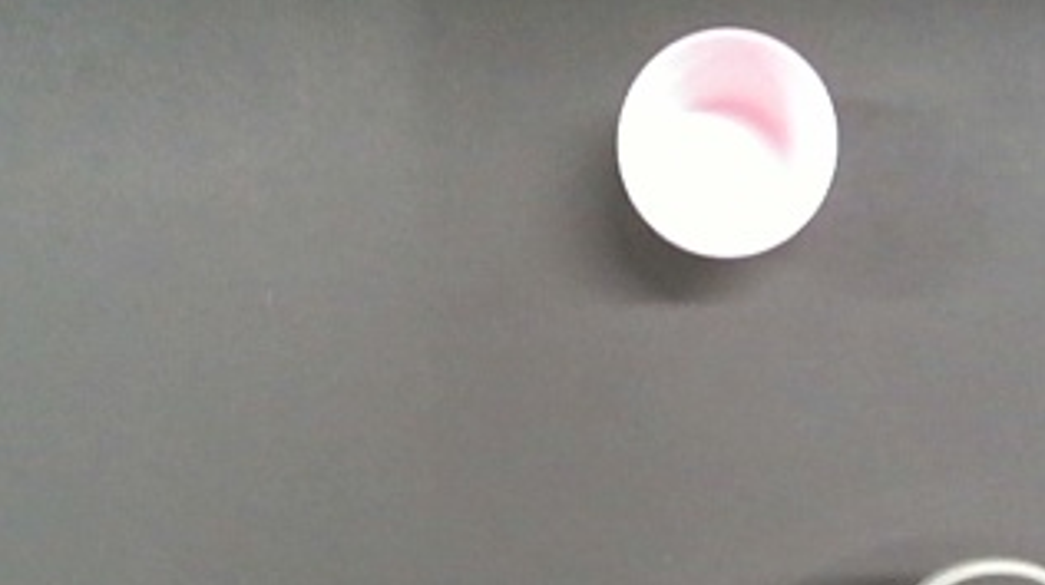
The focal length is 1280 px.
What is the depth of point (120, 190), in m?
0.530
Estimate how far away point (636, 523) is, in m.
0.548
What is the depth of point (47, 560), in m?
0.553
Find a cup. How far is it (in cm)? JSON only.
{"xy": [729, 117], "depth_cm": 51.3}
